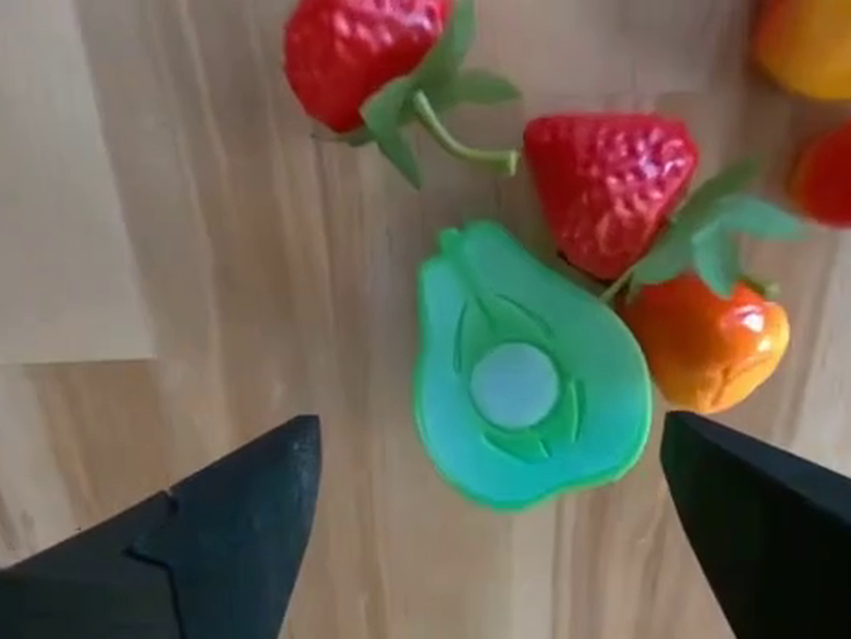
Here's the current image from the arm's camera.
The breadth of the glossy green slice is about 45 mm.
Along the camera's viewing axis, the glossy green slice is 118 mm out.
